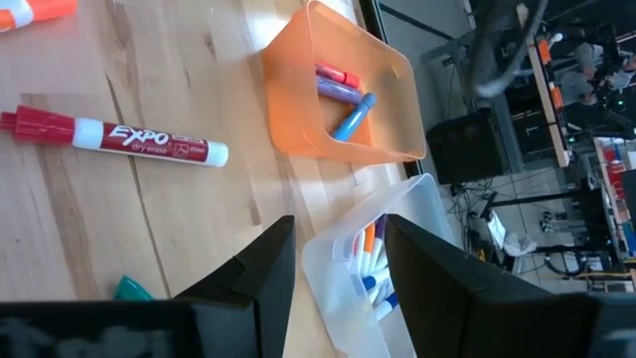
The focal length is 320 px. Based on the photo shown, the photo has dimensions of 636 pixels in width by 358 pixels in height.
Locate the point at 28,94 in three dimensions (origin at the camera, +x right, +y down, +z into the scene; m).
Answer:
(-0.155, -0.044, 0.172)

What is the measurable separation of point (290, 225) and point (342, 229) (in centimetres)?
20.1

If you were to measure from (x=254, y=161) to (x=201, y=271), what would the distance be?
3.89 inches

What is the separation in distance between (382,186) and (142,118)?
0.291m

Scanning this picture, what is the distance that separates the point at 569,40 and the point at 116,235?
10.698 ft

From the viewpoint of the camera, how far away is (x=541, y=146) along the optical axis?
7.661 feet

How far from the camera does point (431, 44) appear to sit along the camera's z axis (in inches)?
120.28

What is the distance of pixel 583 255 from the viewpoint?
290.4 centimetres

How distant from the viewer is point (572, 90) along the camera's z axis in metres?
2.441

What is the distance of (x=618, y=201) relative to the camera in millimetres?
2631

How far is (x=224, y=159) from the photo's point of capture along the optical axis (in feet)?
0.777

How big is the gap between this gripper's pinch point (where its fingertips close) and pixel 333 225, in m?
0.221

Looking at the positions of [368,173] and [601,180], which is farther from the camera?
[601,180]

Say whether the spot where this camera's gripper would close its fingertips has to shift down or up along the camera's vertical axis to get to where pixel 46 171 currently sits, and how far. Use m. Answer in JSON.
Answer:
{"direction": "up", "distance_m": 0.021}

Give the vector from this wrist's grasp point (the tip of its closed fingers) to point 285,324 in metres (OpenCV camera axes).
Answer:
(-0.019, 0.023, -0.019)

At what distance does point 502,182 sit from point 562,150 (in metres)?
1.195

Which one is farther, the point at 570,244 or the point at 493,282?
the point at 570,244

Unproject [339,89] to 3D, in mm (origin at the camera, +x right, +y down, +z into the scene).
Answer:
(25, -97, 357)

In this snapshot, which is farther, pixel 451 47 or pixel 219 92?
pixel 451 47

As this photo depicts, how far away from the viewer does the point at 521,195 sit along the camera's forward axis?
11.553 ft

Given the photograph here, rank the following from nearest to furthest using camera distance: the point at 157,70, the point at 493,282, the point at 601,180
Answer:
the point at 493,282 < the point at 157,70 < the point at 601,180

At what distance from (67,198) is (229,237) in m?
0.104

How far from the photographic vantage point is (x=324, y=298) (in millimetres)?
282

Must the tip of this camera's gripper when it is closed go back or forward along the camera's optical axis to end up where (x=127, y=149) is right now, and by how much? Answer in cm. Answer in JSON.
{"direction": "forward", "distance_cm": 8.2}

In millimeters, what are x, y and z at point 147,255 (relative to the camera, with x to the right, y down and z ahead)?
(-105, 49, 200)

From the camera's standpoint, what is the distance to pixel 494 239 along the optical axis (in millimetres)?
2795

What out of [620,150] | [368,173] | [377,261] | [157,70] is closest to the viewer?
[157,70]
